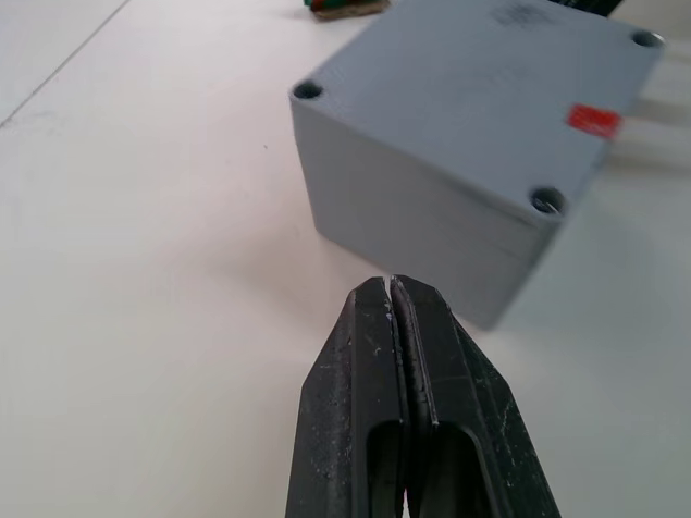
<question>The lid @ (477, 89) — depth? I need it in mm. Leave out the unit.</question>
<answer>110</answer>
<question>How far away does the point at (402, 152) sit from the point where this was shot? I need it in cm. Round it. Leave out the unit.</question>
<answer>10</answer>
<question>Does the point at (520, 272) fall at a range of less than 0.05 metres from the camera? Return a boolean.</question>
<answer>False</answer>
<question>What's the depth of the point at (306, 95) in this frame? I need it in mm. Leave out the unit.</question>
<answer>115</answer>
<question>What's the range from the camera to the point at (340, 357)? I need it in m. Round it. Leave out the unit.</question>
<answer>0.07</answer>
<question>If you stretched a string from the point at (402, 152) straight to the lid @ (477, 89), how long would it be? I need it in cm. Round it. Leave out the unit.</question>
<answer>3</answer>
